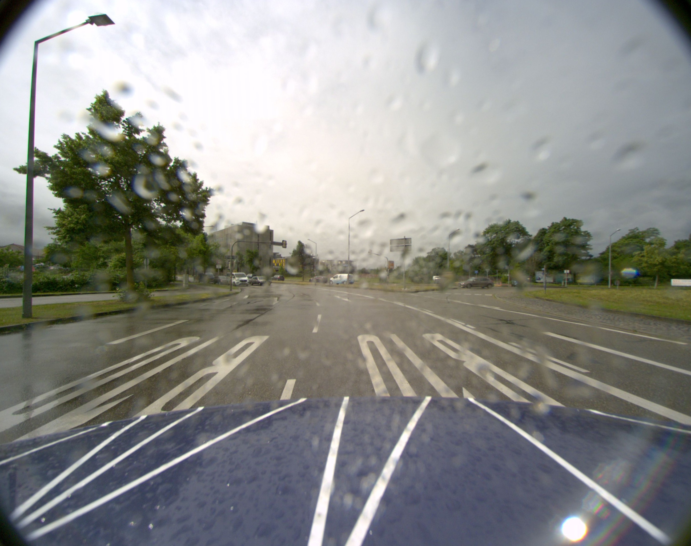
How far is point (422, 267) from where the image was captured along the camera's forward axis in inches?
2152

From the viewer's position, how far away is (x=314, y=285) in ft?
118

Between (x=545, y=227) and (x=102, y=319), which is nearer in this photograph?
(x=102, y=319)

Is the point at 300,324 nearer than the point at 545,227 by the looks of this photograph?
Yes

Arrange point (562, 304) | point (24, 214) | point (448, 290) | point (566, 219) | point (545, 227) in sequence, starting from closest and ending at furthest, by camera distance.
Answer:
point (24, 214)
point (562, 304)
point (448, 290)
point (566, 219)
point (545, 227)

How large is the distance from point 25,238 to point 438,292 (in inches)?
978

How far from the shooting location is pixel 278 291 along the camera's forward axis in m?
24.9

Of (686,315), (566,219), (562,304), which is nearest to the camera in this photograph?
(686,315)

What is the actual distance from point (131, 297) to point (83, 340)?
26.6ft

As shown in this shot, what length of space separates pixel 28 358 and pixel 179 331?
110 inches

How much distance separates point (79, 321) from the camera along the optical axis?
8653mm

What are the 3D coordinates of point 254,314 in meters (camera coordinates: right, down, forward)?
(-3.98, 1.65, 10.47)

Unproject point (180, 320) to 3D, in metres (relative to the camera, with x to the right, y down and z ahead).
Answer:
(-6.15, 1.64, 8.95)

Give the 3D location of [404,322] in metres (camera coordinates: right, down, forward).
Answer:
(1.98, 1.62, 8.41)

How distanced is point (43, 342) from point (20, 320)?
4542mm

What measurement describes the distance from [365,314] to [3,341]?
34.4 feet

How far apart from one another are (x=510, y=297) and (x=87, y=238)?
23234 mm

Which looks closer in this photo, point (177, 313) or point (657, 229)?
point (177, 313)

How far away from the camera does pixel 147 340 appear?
633cm

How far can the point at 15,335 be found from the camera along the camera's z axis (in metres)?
6.99

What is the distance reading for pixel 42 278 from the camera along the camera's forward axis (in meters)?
18.6

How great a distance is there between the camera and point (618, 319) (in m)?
8.51

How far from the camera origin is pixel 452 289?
92.6 ft
